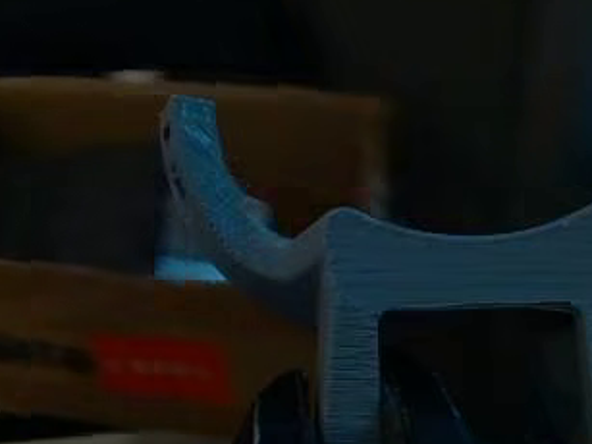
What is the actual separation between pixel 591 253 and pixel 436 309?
0.071ft

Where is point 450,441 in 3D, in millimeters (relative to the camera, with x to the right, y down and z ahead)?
(16, 23, 81)

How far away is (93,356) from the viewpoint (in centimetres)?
60.9

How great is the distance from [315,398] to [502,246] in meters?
0.029

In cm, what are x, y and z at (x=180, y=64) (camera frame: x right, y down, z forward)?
(-13.1, -17.6, 89.2)

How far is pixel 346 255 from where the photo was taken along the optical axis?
9.3 centimetres

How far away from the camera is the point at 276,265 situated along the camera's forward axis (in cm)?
11.3

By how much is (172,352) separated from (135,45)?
1.400 feet

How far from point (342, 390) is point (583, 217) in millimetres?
40

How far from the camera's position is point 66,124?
0.868 meters

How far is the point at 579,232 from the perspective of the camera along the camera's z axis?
100 mm

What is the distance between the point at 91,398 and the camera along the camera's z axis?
0.643 meters

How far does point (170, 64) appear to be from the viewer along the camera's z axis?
0.891 meters

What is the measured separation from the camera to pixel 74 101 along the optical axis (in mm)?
852

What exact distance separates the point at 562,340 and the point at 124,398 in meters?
0.581

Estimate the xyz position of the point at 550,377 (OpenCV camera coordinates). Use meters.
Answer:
(0.032, 0.019, 0.098)

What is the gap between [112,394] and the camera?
0.634m
